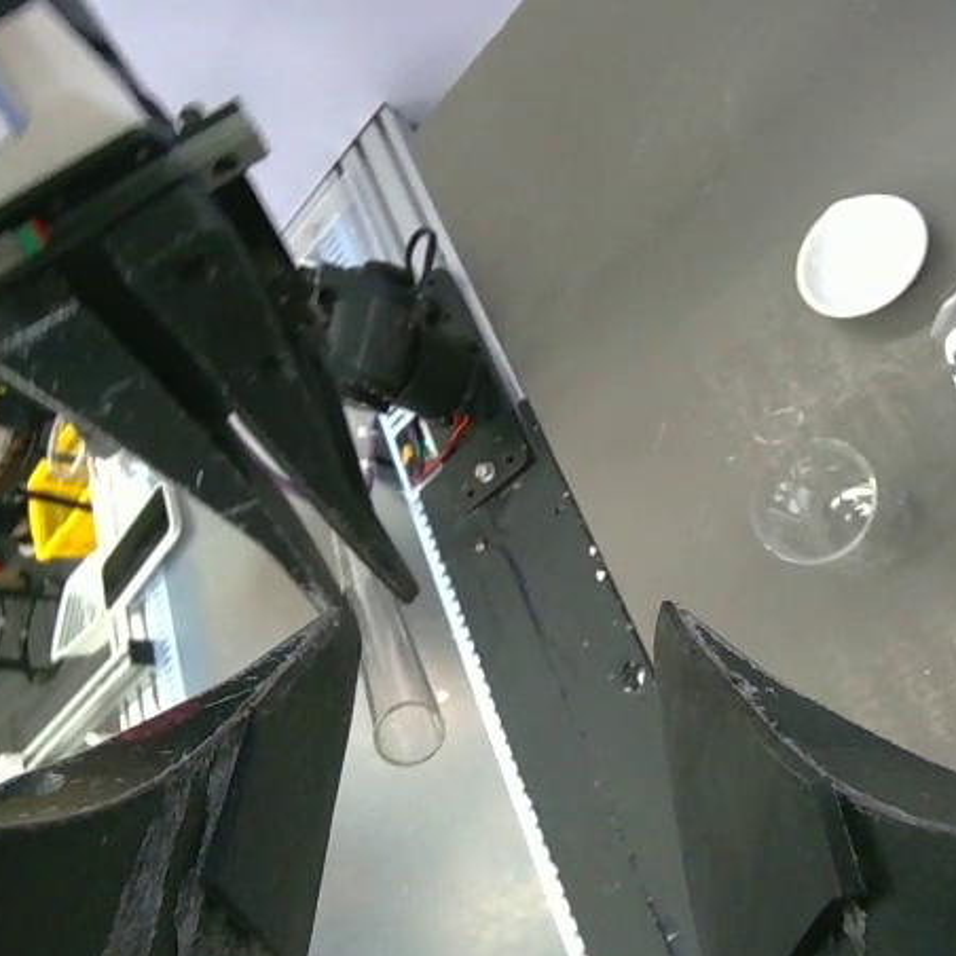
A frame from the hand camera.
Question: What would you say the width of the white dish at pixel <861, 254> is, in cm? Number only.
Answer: 6.4

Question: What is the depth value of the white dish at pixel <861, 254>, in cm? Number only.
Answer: 42.6

